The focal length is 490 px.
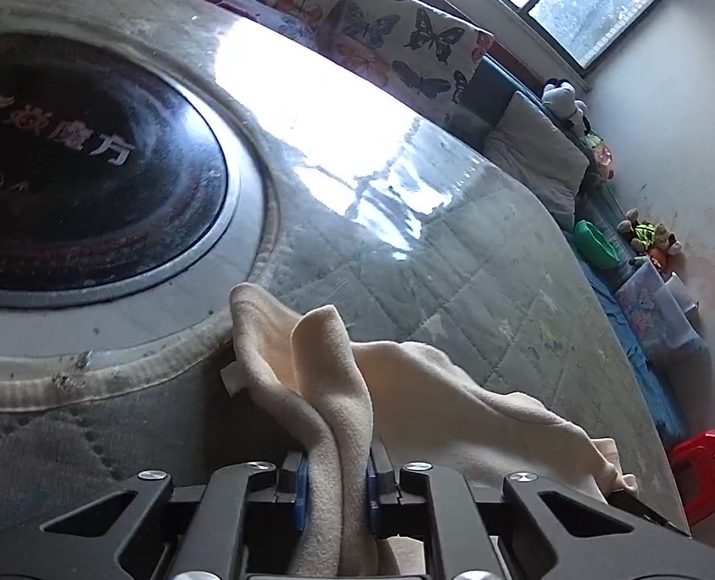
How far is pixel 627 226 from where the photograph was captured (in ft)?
6.927

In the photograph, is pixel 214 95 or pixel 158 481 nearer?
pixel 158 481

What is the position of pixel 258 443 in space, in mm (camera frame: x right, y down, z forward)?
(-36, 56, 169)

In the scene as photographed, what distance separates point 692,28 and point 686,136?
858 millimetres

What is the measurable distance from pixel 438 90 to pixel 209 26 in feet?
5.203

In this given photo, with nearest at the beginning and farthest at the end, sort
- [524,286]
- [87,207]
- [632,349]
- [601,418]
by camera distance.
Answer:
[87,207], [601,418], [524,286], [632,349]

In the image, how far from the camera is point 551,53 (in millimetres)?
2607

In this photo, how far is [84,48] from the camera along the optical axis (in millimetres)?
266

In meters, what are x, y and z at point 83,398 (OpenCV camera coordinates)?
(-0.091, 0.035, 0.139)

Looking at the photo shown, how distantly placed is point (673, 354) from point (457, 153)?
5.635 ft

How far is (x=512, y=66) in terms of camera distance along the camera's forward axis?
2.413 meters

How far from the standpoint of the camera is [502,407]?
0.662 feet

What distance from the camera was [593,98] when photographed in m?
2.725

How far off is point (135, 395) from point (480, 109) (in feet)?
7.040

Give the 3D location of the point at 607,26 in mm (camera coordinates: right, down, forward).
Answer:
(1676, -1804, 2570)

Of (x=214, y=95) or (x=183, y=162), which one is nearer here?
(x=183, y=162)

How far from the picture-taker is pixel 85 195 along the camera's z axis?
196mm

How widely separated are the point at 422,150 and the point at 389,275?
256 mm

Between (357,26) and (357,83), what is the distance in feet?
4.285

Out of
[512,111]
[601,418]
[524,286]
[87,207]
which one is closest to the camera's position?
[87,207]

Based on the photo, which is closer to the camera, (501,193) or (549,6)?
(501,193)

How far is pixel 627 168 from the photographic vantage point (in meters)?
2.401

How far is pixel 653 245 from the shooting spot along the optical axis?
6.691ft
